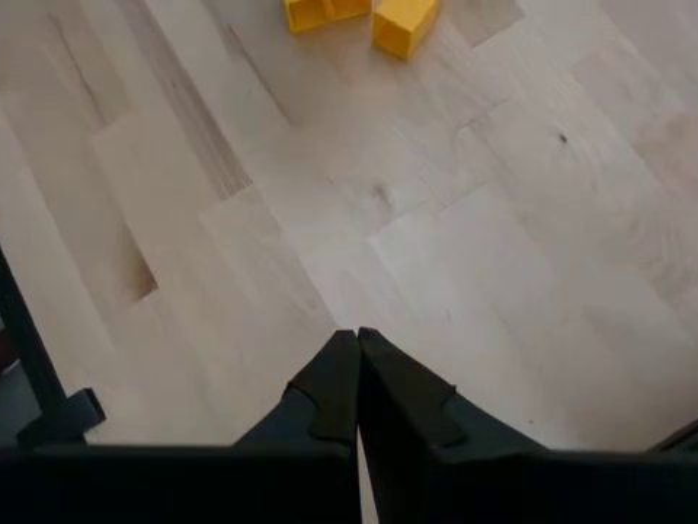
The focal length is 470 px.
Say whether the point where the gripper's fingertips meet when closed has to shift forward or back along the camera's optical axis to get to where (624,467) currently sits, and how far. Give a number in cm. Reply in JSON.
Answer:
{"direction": "back", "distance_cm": 7.4}

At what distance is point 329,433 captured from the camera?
60 mm

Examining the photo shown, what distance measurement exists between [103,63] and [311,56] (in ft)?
0.538

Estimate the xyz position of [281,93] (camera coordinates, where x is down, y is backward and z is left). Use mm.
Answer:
(-124, -346, 50)

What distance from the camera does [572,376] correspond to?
0.999ft

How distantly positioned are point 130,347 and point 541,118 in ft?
1.072

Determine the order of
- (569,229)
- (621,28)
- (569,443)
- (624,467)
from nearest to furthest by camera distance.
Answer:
(624,467) → (569,443) → (569,229) → (621,28)

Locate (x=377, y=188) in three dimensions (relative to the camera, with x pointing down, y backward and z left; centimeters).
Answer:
(-5.1, -33.0, -1.9)

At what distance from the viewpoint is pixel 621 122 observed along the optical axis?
1.101 feet

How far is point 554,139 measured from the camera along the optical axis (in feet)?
1.097

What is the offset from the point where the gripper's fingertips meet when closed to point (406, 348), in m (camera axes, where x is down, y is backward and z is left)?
(0.037, -0.200, -0.034)

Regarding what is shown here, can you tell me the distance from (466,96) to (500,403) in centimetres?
21.1

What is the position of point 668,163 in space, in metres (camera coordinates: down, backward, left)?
(-0.066, -0.330, -0.213)

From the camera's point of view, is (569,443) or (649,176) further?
(649,176)

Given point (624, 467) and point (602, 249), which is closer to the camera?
point (624, 467)

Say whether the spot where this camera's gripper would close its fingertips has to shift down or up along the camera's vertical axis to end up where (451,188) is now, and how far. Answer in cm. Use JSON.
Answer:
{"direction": "up", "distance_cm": 7.0}

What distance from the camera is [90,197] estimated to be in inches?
13.16

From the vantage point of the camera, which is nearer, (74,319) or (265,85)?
(74,319)

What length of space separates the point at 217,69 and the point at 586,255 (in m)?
0.294

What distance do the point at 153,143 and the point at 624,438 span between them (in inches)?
14.67

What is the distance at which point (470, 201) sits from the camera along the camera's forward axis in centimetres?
32.7

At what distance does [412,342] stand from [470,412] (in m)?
0.246

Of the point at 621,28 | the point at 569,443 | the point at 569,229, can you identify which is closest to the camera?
the point at 569,443

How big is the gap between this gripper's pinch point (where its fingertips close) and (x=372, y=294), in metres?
0.208

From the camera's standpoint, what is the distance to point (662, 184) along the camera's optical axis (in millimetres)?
327

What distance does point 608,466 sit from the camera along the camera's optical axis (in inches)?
1.41

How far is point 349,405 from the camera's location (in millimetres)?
68
